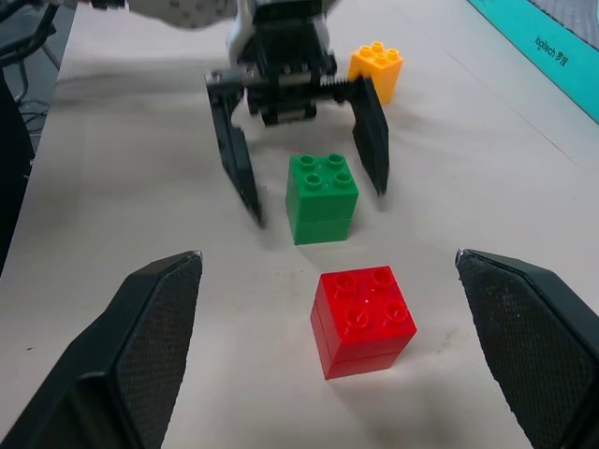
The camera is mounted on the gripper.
farther-by pixel (101,79) vs pixel (307,279) (inches)	4
distance from camera to pixel (492,320) (inches)	3
deeper of pixel (34,301) and pixel (60,226)	pixel (60,226)
pixel (317,253) depth estimate (inches)	8
pixel (212,427) z distance from camera (inches)	5
d(pixel (60,226), pixel (307,279)) (inches)	5
